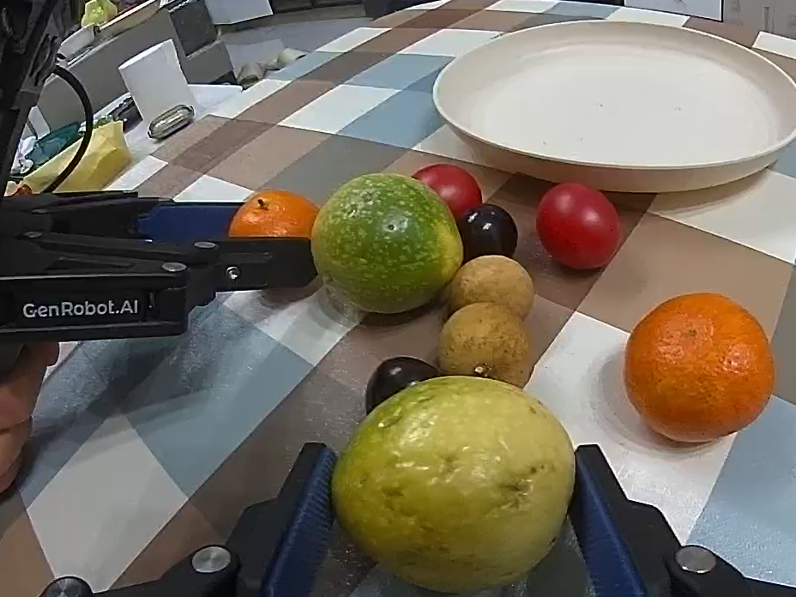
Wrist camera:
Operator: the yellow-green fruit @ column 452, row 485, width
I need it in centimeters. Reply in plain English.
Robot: Looks like 4.6 cm.
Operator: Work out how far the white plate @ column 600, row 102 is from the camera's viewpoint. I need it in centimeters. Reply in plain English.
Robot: 26.7 cm.
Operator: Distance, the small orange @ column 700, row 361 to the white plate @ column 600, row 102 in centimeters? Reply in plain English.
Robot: Close to 20.4 cm.
